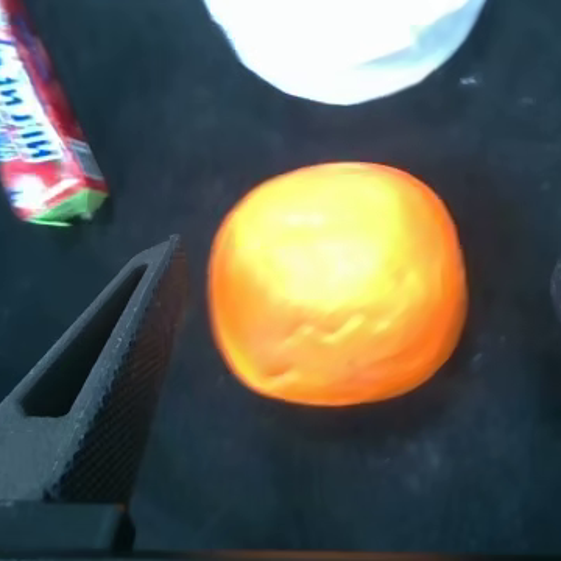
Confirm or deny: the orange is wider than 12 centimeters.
No
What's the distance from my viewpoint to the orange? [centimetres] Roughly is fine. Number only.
12
